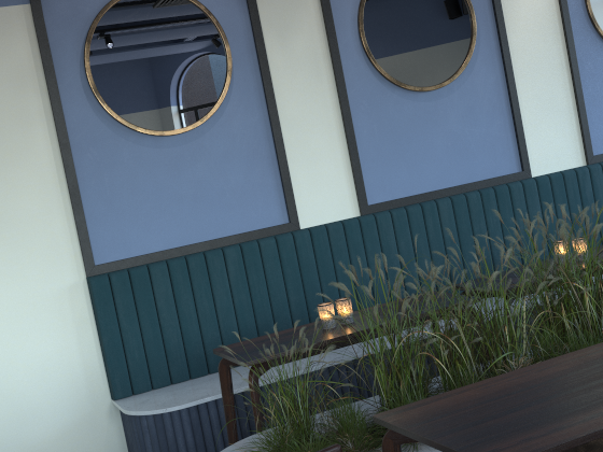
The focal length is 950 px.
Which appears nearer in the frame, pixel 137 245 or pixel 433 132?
pixel 137 245

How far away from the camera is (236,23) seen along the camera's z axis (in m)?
5.67

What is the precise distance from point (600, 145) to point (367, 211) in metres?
1.88

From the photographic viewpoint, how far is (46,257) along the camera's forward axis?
5261mm

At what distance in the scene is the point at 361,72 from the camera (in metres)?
5.97

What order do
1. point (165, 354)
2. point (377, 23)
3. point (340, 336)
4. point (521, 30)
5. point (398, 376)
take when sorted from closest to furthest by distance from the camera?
point (398, 376), point (340, 336), point (165, 354), point (377, 23), point (521, 30)

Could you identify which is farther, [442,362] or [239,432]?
[239,432]

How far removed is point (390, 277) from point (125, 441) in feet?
6.11

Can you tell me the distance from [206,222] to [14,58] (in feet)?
4.57

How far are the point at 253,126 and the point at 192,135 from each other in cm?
38

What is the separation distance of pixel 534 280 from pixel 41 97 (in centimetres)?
281

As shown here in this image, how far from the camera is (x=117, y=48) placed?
5394mm

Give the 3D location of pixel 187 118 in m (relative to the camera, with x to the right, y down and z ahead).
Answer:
(-0.66, -0.62, 5.54)

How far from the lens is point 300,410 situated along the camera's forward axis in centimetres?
361

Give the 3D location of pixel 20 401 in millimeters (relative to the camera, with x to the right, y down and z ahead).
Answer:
(-1515, 951, 5214)

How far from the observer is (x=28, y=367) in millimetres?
5229

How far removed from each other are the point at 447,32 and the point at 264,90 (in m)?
1.34

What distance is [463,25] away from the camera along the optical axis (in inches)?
245

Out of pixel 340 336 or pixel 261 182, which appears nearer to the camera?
pixel 340 336

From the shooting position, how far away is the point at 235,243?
18.5 ft

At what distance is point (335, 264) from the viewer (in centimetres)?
582

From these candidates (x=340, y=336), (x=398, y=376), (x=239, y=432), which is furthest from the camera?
(x=239, y=432)

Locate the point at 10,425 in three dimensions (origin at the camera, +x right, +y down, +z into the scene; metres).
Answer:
(-1.57, 1.07, 5.19)
